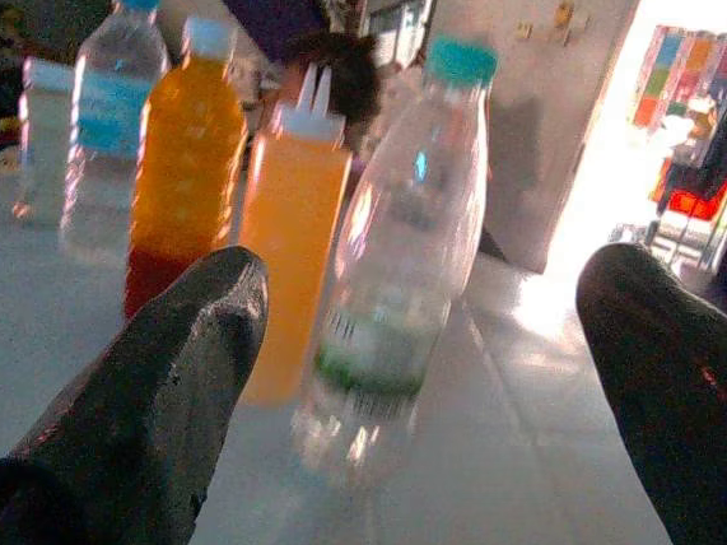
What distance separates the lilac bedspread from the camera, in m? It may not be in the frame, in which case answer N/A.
N/A
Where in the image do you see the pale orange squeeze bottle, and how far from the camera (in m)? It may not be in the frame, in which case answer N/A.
(293, 243), 0.260 meters
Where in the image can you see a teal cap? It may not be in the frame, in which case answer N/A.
(461, 61)
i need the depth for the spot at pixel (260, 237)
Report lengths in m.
0.260 meters
